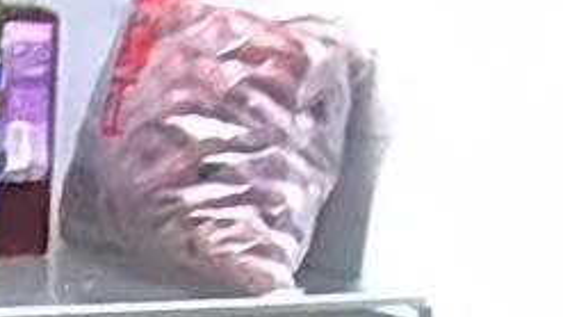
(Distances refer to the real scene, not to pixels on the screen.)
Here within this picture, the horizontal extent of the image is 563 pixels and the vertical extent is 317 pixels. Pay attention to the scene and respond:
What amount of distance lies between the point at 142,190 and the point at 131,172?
13 mm

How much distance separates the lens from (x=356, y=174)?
2.809 ft

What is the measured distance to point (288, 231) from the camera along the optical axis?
800 mm

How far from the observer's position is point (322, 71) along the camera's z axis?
0.82m

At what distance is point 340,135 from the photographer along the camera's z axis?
33.04 inches

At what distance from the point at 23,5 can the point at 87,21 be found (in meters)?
0.13

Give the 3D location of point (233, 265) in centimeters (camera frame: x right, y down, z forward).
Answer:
(-2.7, 6.0, 76.2)

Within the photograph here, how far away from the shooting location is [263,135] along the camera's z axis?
31.93 inches

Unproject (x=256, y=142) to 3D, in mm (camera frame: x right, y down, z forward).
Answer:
(-15, -9, 809)

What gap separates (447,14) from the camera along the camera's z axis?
2.380 ft

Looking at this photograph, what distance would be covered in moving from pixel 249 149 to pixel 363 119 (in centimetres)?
8.1

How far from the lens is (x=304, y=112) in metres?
0.81

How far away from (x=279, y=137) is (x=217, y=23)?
3.05 inches

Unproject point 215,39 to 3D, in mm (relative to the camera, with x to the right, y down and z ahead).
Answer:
(-40, -71, 817)

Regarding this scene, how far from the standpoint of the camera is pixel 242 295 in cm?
76.4

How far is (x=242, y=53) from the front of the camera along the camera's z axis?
81.3 cm
